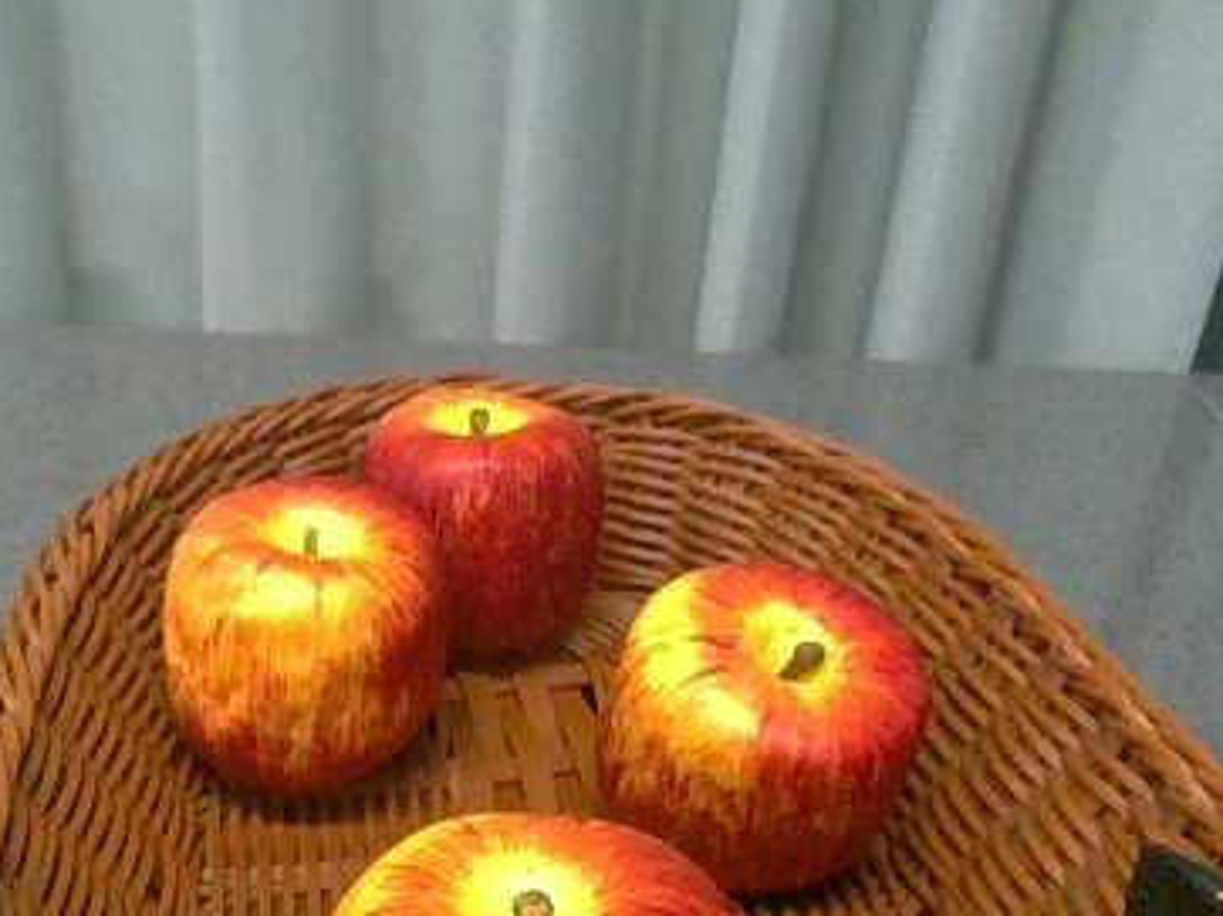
Query: will need to grip the red apple seen at (302, 589), how wide is it
a. 1.7 inches
b. 2.5 inches
Result: b.
Query: Can you tell how far the red apple seen at (302, 589) is from the camera?
a. 11.6 inches
b. 17.3 inches
Result: a.
